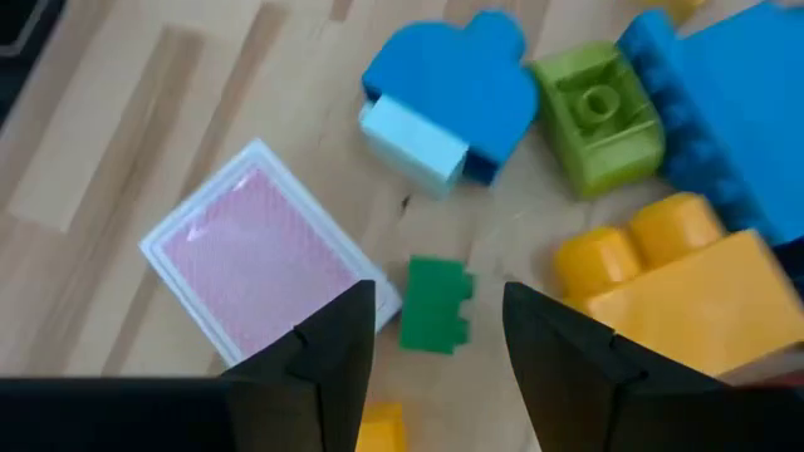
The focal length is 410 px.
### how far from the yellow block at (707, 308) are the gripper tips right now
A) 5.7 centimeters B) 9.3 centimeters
B

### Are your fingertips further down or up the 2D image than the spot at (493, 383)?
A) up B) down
A

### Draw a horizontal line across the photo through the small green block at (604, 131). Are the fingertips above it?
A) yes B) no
B

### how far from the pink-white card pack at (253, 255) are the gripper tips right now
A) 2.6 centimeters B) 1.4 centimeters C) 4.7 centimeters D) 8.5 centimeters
D

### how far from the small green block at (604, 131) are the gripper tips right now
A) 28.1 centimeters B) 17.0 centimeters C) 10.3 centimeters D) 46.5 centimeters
C

